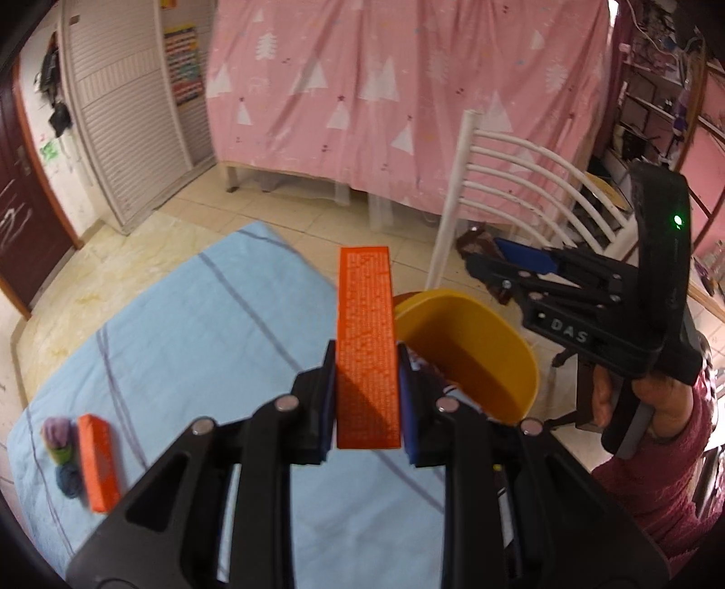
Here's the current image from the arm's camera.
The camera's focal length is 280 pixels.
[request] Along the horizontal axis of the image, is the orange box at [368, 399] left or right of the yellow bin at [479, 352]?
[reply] left
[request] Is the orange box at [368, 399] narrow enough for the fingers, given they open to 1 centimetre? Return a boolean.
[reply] false
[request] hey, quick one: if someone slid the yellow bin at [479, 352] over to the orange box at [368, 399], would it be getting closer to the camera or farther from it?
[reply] closer
